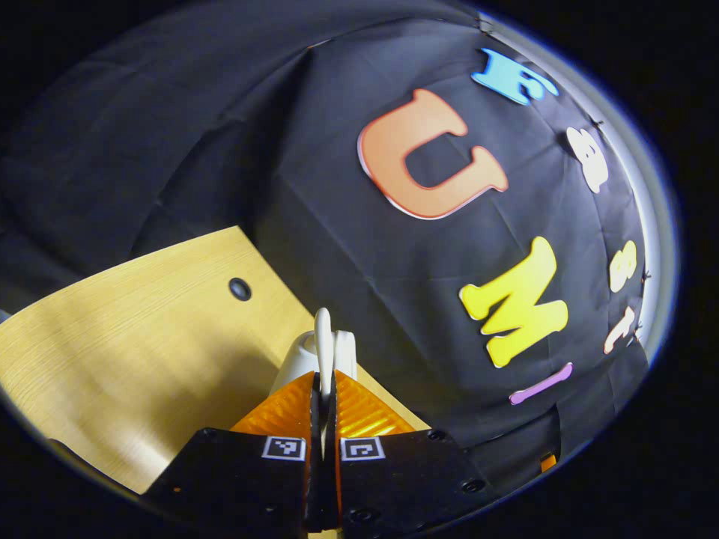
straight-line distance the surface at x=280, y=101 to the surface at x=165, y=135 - 255 millimeters
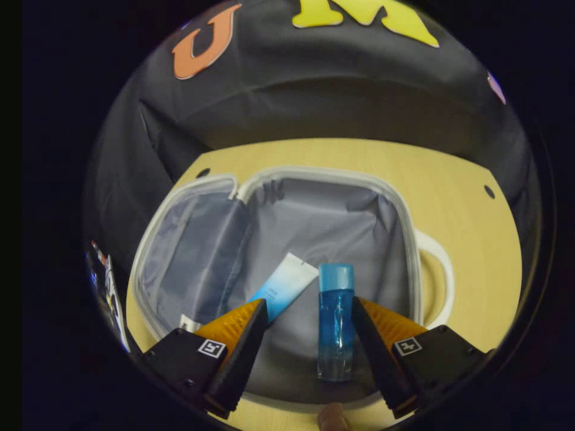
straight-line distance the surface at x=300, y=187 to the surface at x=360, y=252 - 134 millimeters
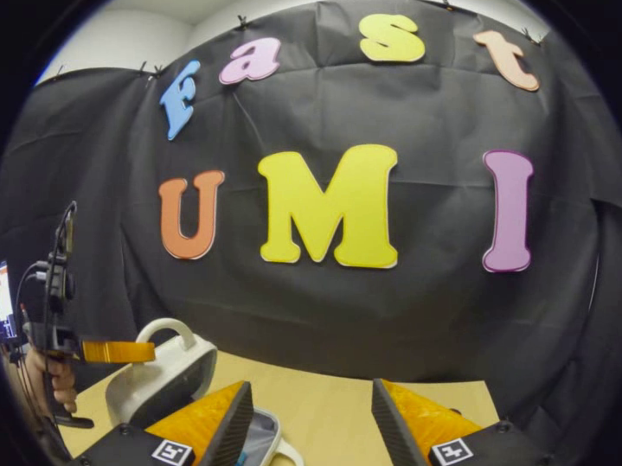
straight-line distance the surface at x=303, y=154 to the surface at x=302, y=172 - 59 millimeters
